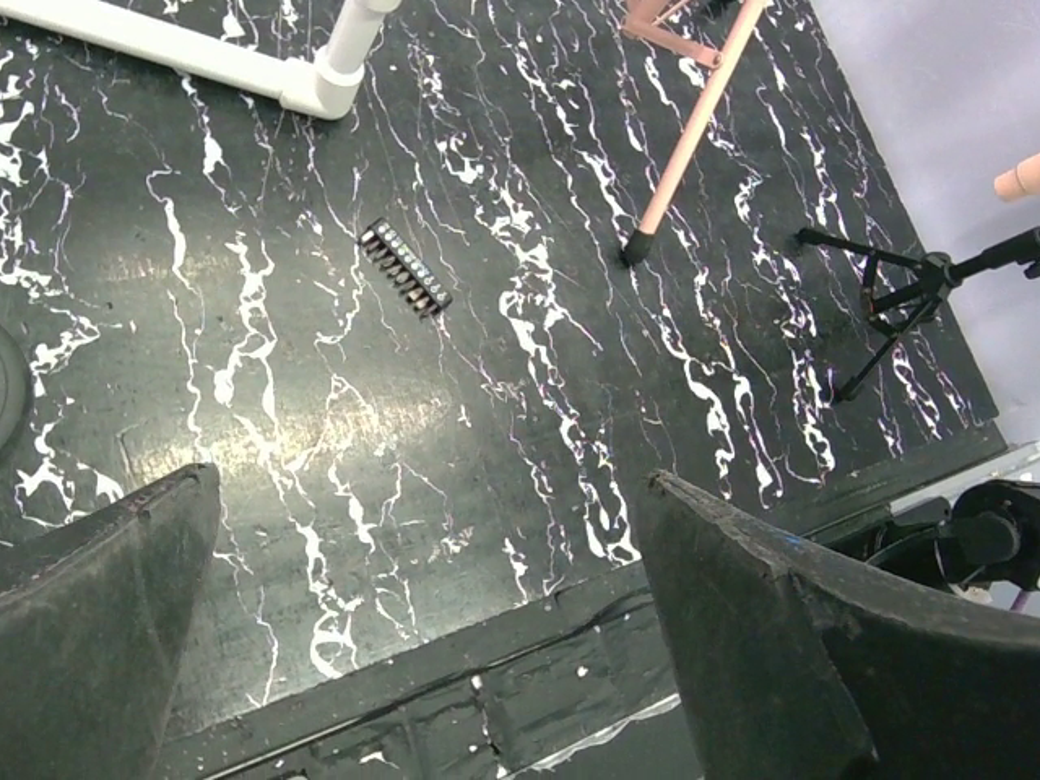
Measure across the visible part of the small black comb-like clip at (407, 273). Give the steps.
True span ≈ 7.9 cm
Endpoints: (367, 227), (441, 311)
Span in the image = √((441 - 367)² + (311 - 227)²) = 112 px
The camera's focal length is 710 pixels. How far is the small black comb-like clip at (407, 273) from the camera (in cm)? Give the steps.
Depth = focal length × true span / span in the image = 710 × 7.9 / 112 = 50.1 cm
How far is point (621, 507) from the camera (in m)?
0.51
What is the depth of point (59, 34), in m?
0.45
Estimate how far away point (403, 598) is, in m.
0.44
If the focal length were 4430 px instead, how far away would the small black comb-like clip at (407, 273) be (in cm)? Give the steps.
Depth = focal length × true span / span in the image = 4430 × 7.9 / 112 = 312.5 cm
